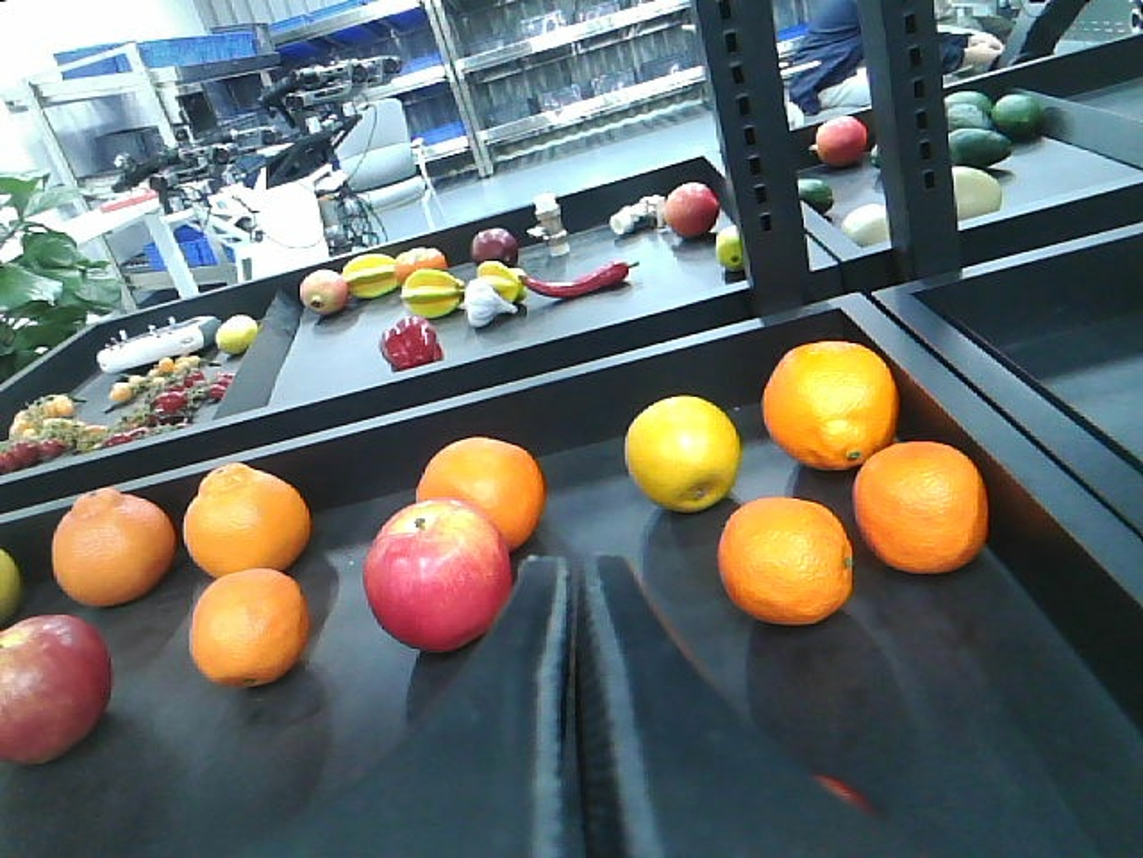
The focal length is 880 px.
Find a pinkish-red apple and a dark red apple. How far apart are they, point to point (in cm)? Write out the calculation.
Pinkish-red apple: pixel (692, 204), depth ≈ 127.0 cm
Dark red apple: pixel (54, 653), depth ≈ 58.7 cm
Offset in the image plane ≈ 68.3 cm
Depth offset = 127.0 − 58.7 = 68.3 cm
Straight-line distance = √(offset in the image plane² + depth offset²) = √(68.3² + 68.3²) = 96.6 cm
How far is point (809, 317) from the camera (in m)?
0.755
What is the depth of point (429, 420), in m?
0.793
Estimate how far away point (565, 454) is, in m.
0.800
